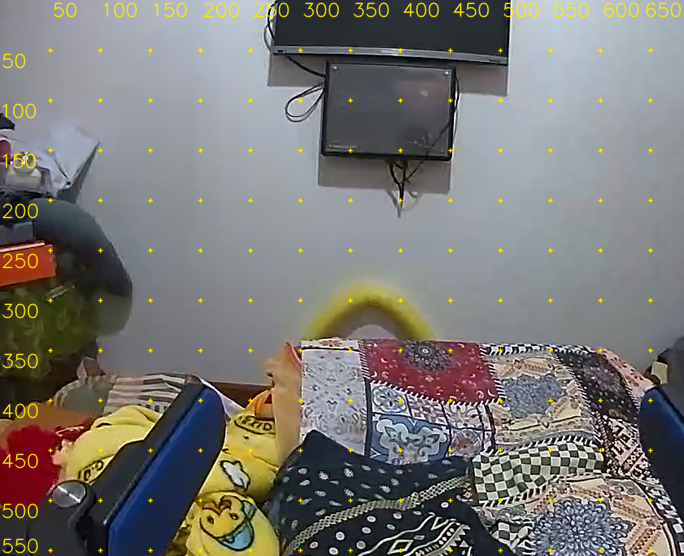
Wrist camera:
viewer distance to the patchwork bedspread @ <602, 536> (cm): 44.6
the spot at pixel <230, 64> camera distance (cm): 149.4
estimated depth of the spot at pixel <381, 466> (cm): 54.5
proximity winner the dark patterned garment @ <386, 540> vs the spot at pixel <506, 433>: dark patterned garment @ <386, 540>
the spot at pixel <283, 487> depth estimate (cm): 51.3
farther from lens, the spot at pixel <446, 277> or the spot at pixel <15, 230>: spot at pixel <446, 277>
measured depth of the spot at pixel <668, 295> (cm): 157.4
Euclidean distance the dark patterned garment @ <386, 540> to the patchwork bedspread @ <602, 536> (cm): 25.3
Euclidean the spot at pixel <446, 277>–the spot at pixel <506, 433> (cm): 92.6
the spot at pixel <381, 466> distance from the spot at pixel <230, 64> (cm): 137.0
